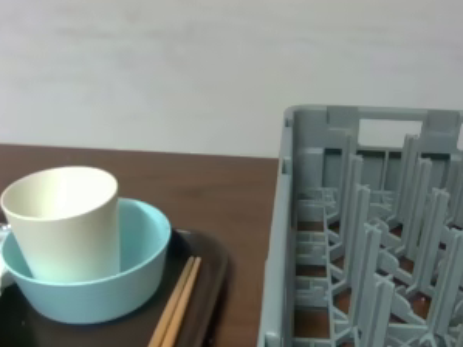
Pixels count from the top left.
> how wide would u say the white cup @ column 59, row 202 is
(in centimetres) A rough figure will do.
7 cm
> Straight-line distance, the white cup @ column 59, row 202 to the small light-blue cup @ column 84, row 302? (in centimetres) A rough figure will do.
8 cm
